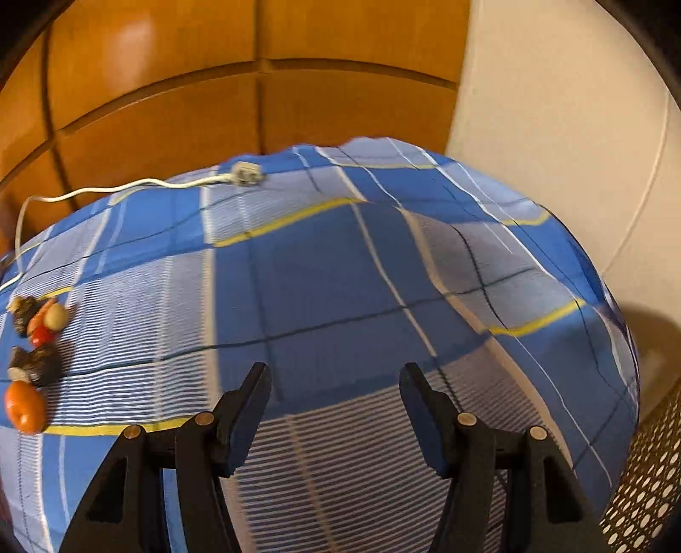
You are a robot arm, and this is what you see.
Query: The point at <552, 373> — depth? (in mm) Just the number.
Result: 140
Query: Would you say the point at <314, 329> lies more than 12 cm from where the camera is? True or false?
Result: true
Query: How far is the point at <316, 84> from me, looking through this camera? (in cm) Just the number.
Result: 31.7
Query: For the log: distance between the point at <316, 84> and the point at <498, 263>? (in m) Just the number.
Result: 0.376
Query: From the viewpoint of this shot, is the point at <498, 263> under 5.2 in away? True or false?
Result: false
